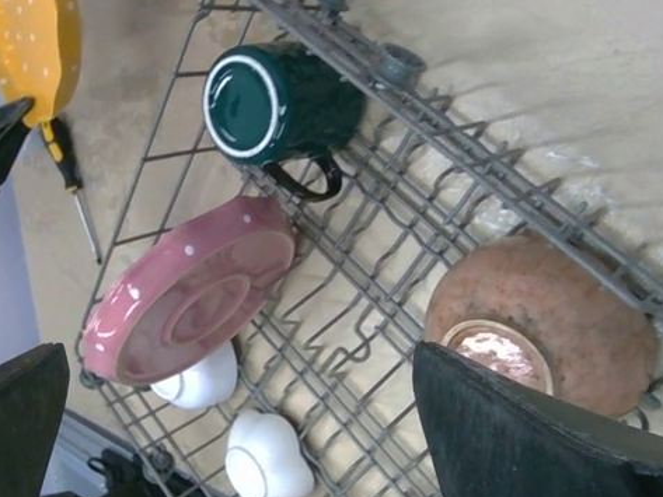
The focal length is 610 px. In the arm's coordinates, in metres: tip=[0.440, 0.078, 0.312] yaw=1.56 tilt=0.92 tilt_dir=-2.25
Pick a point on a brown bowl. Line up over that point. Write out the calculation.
Brown bowl: at (524, 312)
Where the gripper would land: (601, 180)
Offset right in the image ~ -0.012 m
Offset up in the image ~ -0.066 m
Image right, in the arm's axes = (cos(yaw), sin(yaw)) = (cos(1.56), sin(1.56)) = (0.011, 1.000)
Image up, in the arm's axes = (-sin(yaw), cos(yaw)) = (-1.000, 0.011)
Move = offset right * image right + offset up * image up = -0.012 * (0.011, 1.000) + (-0.066) * (-1.000, 0.011) = (0.066, -0.013) m
New position = tip + move = (0.440, 0.078) + (0.066, -0.013) = (0.506, 0.065) m
Distance to move = sqrt(0.066**2 + (-0.013)**2) = 0.067 m
Lined up before moving (within 0.02 m)? 0.067 >= 0.02, so no
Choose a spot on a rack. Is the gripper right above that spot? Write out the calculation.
Rack: at (438, 196)
Where the gripper would land: (601, 180)
Offset right in the image ~ -0.103 m
Offset up in the image ~ -0.026 m
Image right, in the arm's axes = (cos(yaw), sin(yaw)) = (cos(1.56), sin(1.56)) = (0.011, 1.000)
Image up, in the arm's axes = (-sin(yaw), cos(yaw)) = (-1.000, 0.011)
Move = offset right * image right + offset up * image up = -0.103 * (0.011, 1.000) + (-0.026) * (-1.000, 0.011) = (0.025, -0.103) m
New position = tip + move = (0.440, 0.078) + (0.025, -0.103) = (0.465, -0.025) m
Distance to move = sqrt(0.025**2 + (-0.103)**2) = 0.106 m
Lined up (within 0.02 m)? 0.106 >= 0.02, so no
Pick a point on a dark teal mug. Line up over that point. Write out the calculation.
Dark teal mug: at (281, 107)
Where the gripper would land: (601, 180)
Offset right in the image ~ -0.165 m
Offset up in the image ~ 0.038 m
Image right, in the arm's axes = (cos(yaw), sin(yaw)) = (cos(1.56), sin(1.56)) = (0.011, 1.000)
Image up, in the arm's axes = (-sin(yaw), cos(yaw)) = (-1.000, 0.011)
Move = offset right * image right + offset up * image up = -0.165 * (0.011, 1.000) + 0.038 * (-1.000, 0.011) = (-0.040, -0.165) m
New position = tip + move = (0.440, 0.078) + (-0.040, -0.165) = (0.400, -0.087) m
Distance to move = sqrt((-0.040)**2 + (-0.165)**2) = 0.170 m
Lined up before moving (within 0.02 m)? 0.170 >= 0.02, so no
